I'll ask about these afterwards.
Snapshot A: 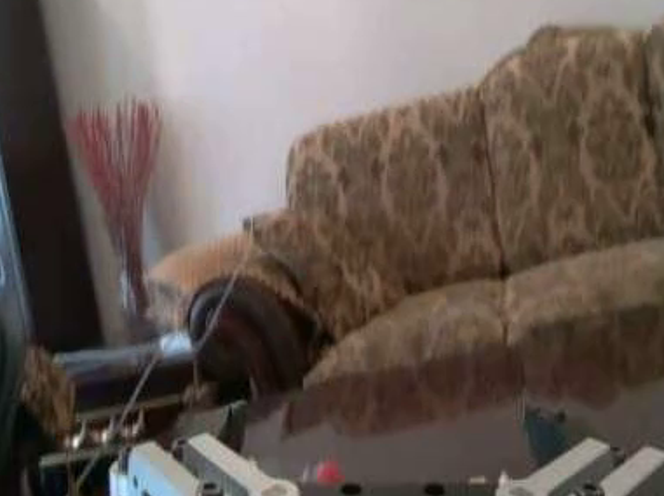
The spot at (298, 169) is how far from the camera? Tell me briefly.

7ft, roughly.

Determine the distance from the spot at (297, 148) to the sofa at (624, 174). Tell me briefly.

approx 4ft

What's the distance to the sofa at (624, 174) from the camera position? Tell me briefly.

Maybe 6ft.

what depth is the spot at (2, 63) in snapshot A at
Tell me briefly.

Looks like 8ft.

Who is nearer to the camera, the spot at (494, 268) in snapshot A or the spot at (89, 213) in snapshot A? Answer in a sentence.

I'd say the spot at (494, 268) in snapshot A.

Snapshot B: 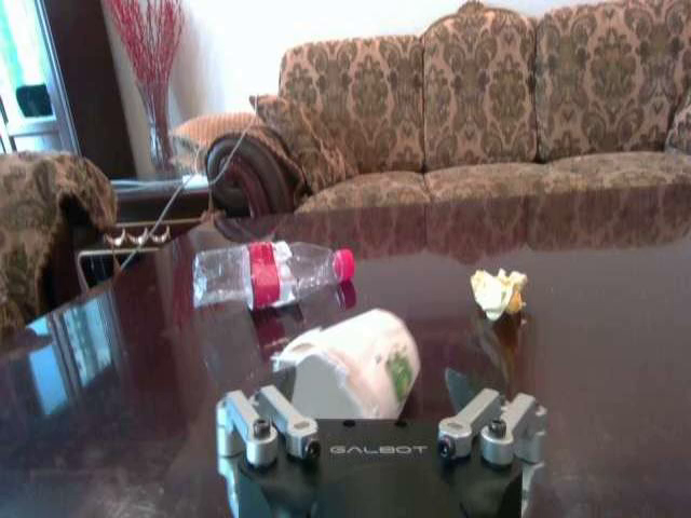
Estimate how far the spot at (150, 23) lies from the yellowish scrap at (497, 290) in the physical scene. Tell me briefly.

About 8ft apart.

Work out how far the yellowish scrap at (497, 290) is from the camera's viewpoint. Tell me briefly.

About 1ft.

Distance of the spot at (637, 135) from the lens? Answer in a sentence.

The depth is 5ft.

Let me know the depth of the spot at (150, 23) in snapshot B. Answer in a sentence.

The spot at (150, 23) in snapshot B sits about 7ft away.

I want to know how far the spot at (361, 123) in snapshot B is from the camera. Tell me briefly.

Depth: 6ft.

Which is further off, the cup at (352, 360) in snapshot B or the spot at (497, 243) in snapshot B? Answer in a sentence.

The spot at (497, 243) in snapshot B is farther.

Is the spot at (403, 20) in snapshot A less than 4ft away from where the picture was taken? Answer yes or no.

No

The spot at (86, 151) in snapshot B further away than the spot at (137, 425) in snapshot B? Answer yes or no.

Yes

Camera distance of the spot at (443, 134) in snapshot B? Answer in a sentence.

The spot at (443, 134) in snapshot B sits about 6ft away.

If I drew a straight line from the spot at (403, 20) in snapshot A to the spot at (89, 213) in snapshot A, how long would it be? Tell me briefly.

About 5ft, straight-line.

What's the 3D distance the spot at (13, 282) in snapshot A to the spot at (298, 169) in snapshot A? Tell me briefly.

Straight line: 4ft.

